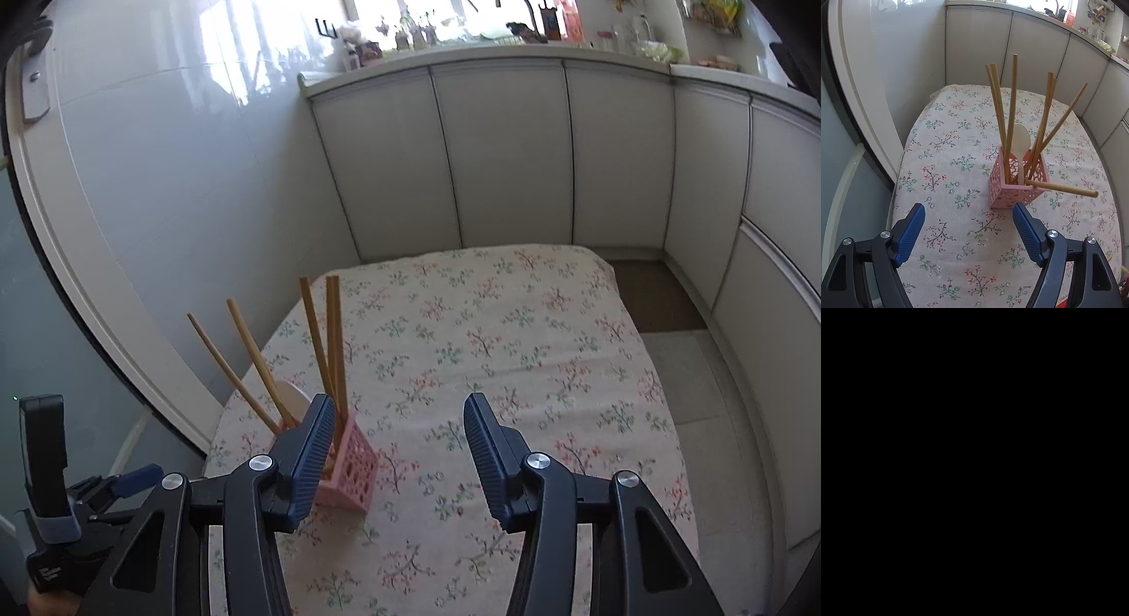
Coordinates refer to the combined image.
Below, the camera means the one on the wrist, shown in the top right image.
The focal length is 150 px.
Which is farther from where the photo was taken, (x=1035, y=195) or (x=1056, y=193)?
(x=1056, y=193)

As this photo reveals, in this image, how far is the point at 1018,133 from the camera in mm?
201

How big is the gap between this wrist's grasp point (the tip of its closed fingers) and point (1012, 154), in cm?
12.4

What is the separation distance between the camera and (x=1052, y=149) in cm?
38.8

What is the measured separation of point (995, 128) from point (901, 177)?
11.05 inches

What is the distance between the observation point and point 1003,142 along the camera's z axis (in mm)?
205

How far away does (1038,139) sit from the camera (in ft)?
0.701

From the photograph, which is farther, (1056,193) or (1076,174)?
(1076,174)

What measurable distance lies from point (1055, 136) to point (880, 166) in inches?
18.99

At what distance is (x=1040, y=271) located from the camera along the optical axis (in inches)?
7.34

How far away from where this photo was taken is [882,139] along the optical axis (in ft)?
0.682

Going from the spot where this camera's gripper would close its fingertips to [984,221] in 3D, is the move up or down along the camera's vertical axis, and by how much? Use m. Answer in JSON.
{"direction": "down", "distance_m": 0.076}

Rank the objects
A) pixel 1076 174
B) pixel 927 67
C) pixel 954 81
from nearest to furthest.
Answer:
pixel 1076 174 < pixel 927 67 < pixel 954 81

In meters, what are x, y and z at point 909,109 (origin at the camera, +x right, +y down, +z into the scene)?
(-0.271, -0.192, 0.554)

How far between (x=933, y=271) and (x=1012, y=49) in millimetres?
1113

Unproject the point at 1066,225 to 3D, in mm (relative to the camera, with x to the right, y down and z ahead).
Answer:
(205, 151, 247)

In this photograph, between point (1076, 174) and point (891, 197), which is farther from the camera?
point (1076, 174)

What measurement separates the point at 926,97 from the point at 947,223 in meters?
0.675

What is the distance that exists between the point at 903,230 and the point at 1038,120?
502mm

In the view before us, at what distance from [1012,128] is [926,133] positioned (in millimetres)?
234

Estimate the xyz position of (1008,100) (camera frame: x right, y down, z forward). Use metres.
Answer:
(0.125, -0.198, 0.507)

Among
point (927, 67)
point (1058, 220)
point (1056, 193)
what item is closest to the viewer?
point (1058, 220)

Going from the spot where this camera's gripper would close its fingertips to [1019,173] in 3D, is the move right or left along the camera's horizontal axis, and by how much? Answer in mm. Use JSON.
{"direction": "right", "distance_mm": 76}

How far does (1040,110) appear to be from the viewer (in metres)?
0.506

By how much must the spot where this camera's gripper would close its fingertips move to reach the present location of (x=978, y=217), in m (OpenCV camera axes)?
(0.013, 0.069, 0.122)

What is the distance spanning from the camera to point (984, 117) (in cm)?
43.6

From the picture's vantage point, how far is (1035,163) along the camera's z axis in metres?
0.225
